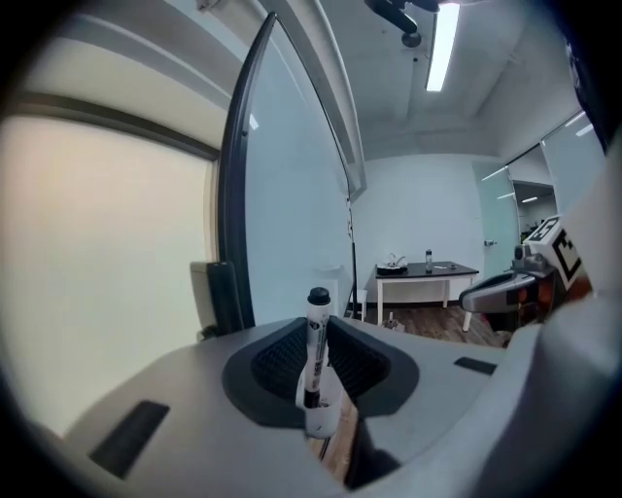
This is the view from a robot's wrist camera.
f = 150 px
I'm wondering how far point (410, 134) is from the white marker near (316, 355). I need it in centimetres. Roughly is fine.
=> Best guess: 312 centimetres.
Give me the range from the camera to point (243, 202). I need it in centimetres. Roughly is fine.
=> 12 centimetres from the camera.
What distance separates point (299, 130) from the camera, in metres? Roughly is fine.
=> The depth is 0.26 metres.
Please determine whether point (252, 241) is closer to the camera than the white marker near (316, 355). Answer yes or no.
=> no
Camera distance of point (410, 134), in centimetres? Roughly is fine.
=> Point (410, 134) sits about 186 centimetres away.
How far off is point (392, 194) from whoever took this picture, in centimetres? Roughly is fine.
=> It's roughly 209 centimetres from the lens.
